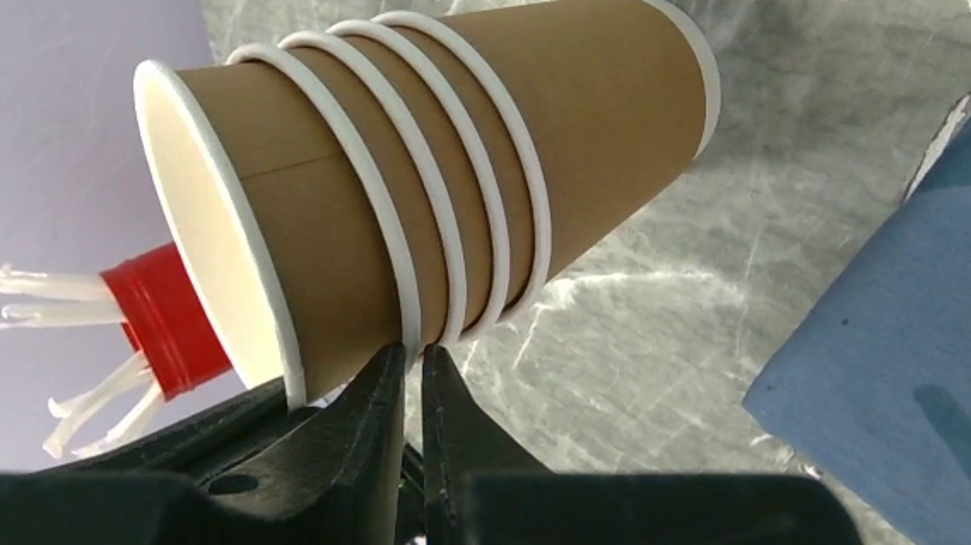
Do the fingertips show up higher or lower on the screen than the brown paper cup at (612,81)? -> lower
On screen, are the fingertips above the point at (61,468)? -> yes
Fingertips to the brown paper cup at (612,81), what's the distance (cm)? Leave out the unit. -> 8.7
